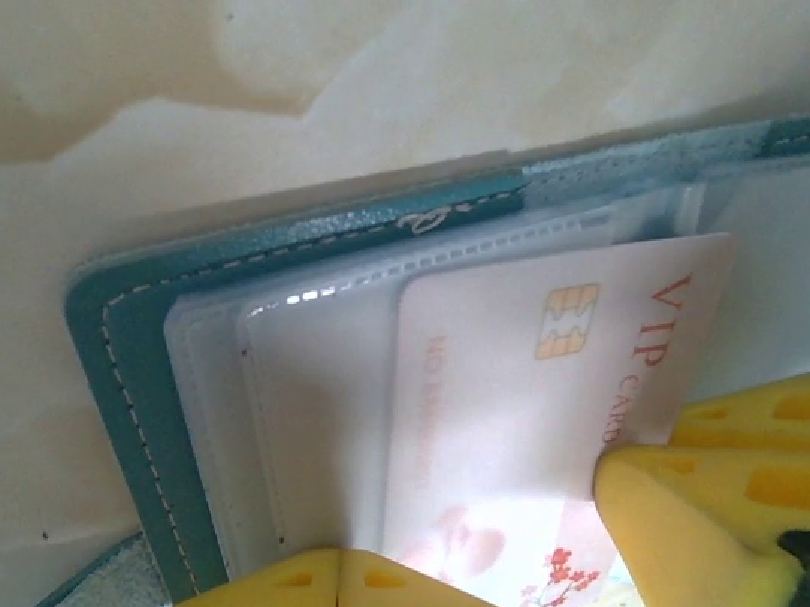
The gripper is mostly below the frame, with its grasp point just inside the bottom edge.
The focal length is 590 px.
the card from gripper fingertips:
4.5 cm
